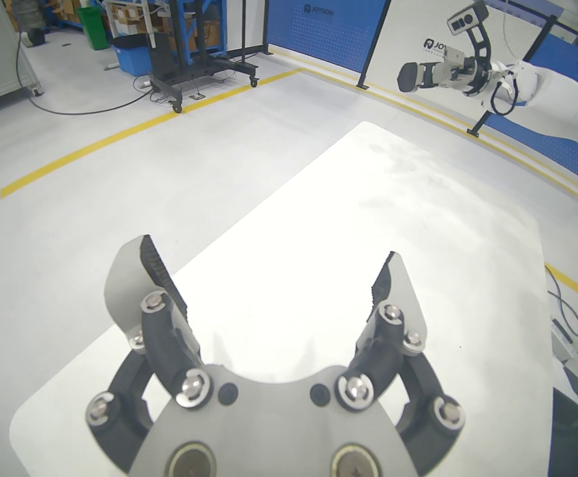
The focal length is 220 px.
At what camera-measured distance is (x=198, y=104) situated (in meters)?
1.913

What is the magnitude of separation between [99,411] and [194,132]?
6.266ft

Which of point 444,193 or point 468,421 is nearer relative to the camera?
point 468,421

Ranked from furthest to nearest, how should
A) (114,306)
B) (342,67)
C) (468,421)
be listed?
(342,67)
(468,421)
(114,306)

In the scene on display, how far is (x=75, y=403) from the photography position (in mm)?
209

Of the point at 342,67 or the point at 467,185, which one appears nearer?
the point at 467,185

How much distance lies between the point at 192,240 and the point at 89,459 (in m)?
0.952

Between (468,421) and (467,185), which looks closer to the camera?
(468,421)

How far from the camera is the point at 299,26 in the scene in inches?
104.80

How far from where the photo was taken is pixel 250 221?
39.0cm

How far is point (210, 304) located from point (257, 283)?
0.237 ft

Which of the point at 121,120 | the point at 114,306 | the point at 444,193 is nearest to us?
the point at 114,306

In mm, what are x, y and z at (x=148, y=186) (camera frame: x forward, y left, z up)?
(1259, 758, 331)

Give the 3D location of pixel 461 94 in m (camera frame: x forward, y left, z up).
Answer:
(2.184, -2.024, 1.618)

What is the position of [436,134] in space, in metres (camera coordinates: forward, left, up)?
(2.199, -1.708, 1.140)

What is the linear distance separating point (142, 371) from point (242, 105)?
2.334m

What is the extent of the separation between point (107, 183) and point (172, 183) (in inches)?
14.97

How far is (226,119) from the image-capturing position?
180.2cm

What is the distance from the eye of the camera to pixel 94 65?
226.0 centimetres

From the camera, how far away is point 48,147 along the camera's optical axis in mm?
1373

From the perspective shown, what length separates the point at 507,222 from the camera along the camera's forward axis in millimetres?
523

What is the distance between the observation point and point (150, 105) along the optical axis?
1817 millimetres

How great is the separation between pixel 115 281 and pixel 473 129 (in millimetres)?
3379
